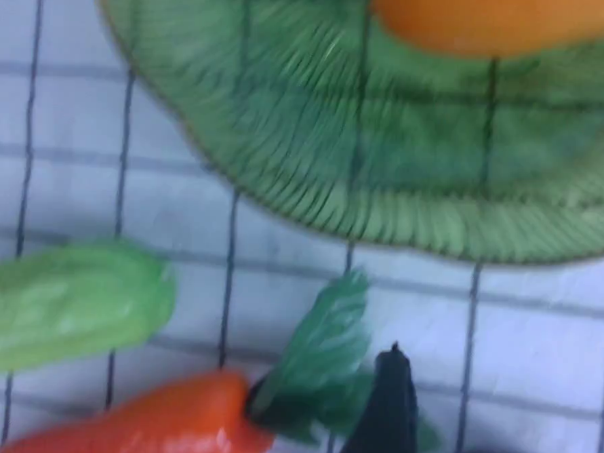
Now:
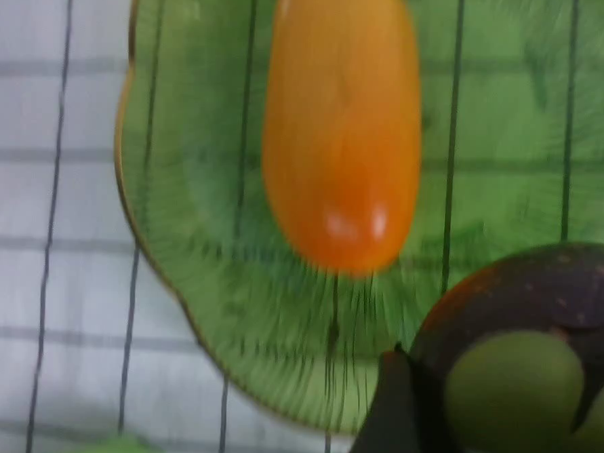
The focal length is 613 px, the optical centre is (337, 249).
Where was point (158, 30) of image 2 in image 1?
out of view
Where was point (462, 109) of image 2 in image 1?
out of view
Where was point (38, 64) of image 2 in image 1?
out of view
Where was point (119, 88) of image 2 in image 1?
out of view
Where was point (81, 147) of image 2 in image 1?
out of view
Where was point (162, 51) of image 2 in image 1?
out of view
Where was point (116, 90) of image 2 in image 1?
out of view
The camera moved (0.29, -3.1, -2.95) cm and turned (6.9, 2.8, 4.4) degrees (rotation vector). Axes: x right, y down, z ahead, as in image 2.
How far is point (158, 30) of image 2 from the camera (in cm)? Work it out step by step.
Match in image 1: out of view, so can't triangulate
Depth: about 25.9 cm
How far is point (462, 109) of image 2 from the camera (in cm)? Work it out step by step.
Match in image 1: out of view, so can't triangulate
Depth: about 26.1 cm
